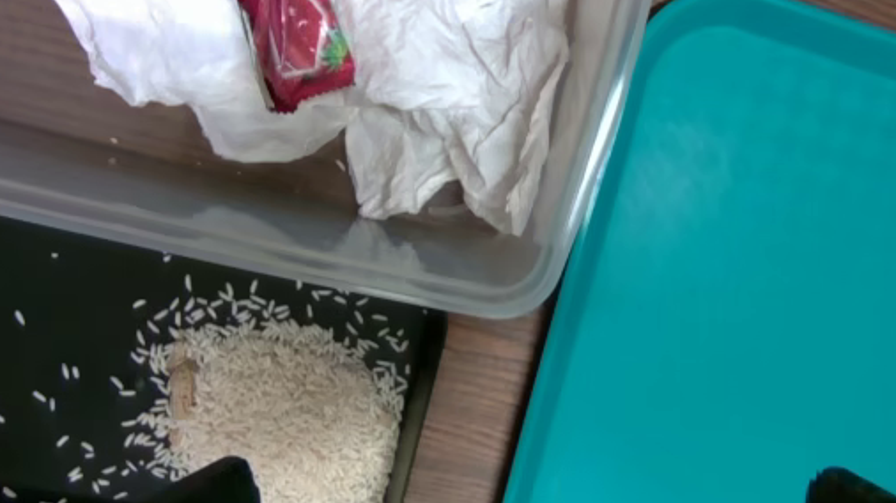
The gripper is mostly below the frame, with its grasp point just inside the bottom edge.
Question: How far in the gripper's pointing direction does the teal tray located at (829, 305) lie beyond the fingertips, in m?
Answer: Approximately 0.194m.

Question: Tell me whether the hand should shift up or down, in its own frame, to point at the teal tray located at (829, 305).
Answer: Move the gripper down.

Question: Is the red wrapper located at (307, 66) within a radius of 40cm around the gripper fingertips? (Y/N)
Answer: Y

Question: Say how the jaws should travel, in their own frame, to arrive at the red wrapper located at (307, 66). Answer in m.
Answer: Go 0.087m left, 0.051m up and 0.163m forward.

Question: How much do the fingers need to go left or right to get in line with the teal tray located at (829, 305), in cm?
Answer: It's 15.4cm right.

